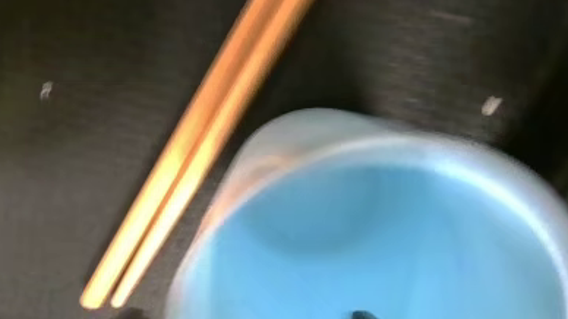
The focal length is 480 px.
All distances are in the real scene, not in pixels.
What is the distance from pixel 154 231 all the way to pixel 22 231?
1.94 inches

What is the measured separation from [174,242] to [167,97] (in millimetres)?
54

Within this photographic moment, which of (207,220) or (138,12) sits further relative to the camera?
(207,220)

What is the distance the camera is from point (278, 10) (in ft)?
0.486

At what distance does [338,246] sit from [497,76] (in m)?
0.079

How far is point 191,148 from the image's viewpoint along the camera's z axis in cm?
16.0

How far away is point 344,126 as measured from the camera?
15.9 cm

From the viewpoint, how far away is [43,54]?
0.489ft

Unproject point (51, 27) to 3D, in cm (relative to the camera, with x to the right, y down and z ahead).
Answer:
(-7.5, -4.3, 14.7)

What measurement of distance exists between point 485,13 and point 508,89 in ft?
0.090

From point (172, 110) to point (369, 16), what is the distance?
0.235ft

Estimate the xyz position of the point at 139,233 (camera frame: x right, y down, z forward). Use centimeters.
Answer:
(-5.3, 2.7, 16.9)

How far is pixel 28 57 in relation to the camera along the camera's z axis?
0.488 ft

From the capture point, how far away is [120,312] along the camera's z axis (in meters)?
0.181

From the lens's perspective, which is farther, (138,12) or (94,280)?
(94,280)

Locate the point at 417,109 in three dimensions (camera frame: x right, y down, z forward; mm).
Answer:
(45, -17, 167)

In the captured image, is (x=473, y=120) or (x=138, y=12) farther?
(x=473, y=120)

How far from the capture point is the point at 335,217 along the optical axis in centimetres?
14.7

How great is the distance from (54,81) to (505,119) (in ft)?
0.504

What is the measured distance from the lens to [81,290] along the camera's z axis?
176mm

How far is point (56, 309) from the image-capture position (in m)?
0.178
